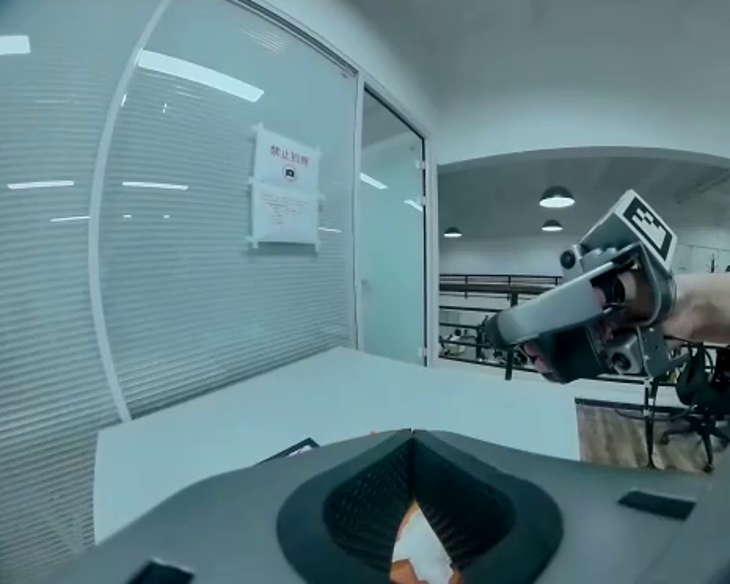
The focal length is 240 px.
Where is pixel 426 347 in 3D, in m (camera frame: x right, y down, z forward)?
(0.564, 0.526, 2.122)

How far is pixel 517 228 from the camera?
3575mm

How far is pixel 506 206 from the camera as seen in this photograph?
3.629 meters

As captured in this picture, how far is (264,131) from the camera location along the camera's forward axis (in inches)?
33.99

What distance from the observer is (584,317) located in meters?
0.115

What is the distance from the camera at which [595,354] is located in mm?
142

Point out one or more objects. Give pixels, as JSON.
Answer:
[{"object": "box", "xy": [419, 578]}]

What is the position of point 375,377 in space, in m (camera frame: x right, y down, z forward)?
(0.033, 0.302, 0.805)

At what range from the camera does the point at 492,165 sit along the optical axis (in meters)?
1.804

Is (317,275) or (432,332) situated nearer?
(317,275)

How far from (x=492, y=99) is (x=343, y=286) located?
2114mm

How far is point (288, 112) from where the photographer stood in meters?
0.929

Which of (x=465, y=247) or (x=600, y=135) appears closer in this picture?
(x=600, y=135)

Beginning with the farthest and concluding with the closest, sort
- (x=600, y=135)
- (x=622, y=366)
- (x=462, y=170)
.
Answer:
(x=462, y=170)
(x=600, y=135)
(x=622, y=366)

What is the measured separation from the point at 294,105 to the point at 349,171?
1.418 ft

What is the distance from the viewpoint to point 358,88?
1.211m

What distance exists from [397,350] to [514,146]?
6.357 feet

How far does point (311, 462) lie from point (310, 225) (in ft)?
3.582
